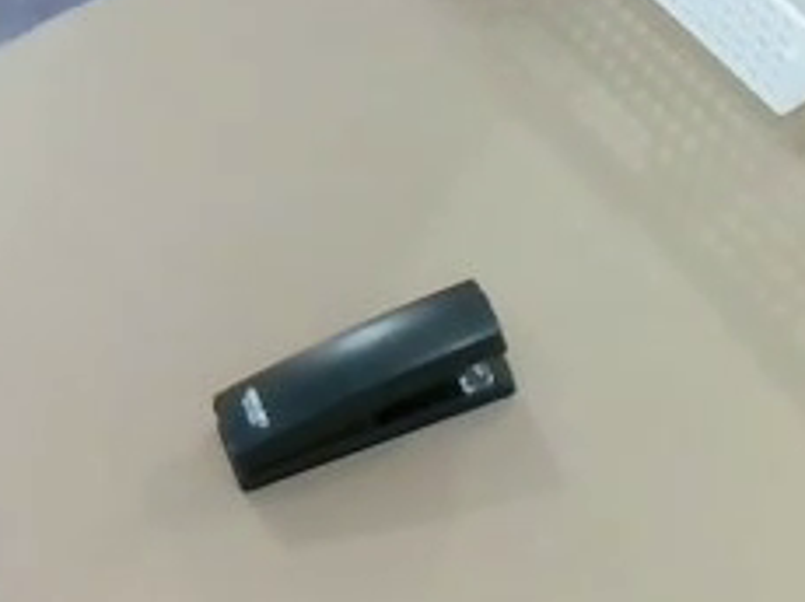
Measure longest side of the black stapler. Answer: At its longest, the black stapler measures roughly 114 millimeters.
